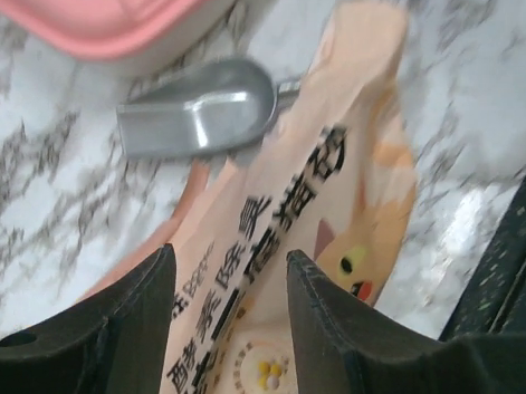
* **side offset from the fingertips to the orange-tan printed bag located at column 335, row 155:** right 50mm
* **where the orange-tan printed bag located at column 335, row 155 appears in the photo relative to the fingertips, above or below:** above
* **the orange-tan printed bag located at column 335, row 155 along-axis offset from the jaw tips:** 78mm
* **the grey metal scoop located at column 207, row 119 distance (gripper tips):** 271mm
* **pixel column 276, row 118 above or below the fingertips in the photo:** above
